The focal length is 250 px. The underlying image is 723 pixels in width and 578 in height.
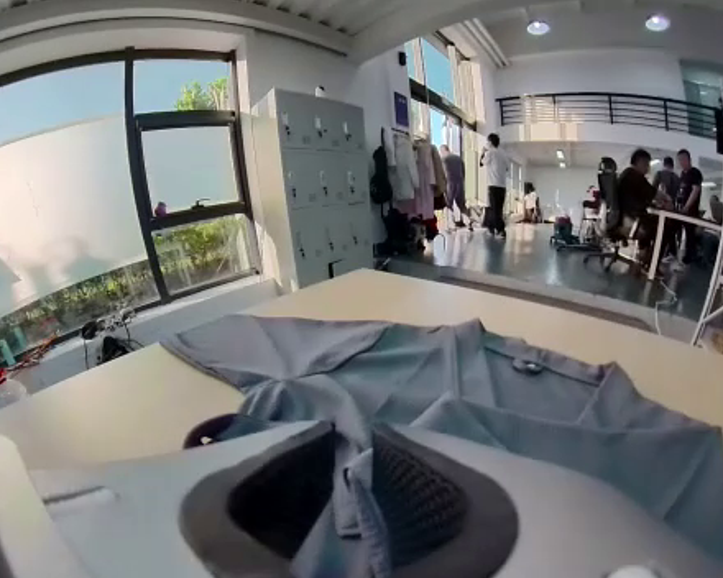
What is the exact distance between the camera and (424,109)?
3.821 meters

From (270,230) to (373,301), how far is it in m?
1.784

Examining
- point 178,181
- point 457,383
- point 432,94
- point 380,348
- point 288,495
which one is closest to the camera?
point 288,495

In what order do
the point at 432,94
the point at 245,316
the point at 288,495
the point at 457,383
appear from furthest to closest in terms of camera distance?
the point at 432,94 > the point at 245,316 > the point at 457,383 > the point at 288,495

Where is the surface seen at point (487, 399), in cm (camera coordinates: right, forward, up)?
(12.6, 21.9, -10.9)

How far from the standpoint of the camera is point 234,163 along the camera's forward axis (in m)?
1.983

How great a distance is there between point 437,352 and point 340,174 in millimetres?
2017

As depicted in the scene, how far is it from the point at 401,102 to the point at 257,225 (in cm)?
265.5

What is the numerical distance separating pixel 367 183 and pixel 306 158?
2.250 ft

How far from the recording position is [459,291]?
516mm

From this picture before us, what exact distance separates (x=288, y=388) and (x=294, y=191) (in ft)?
5.759

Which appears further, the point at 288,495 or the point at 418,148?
the point at 418,148

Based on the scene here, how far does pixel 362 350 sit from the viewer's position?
315mm

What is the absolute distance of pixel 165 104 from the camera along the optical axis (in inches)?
57.37

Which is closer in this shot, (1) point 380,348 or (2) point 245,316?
(1) point 380,348

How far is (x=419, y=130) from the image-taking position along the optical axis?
3806 mm

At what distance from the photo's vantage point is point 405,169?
8.844 ft

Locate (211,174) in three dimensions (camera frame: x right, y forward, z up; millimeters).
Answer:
(-1320, 1888, 1030)

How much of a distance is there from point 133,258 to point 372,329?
2.225 metres

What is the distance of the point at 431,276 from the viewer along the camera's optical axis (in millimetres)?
2626

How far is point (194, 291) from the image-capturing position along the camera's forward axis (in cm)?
195.8

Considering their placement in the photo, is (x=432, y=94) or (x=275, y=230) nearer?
(x=275, y=230)

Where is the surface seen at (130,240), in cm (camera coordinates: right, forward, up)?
(-183.3, 151.8, 41.3)
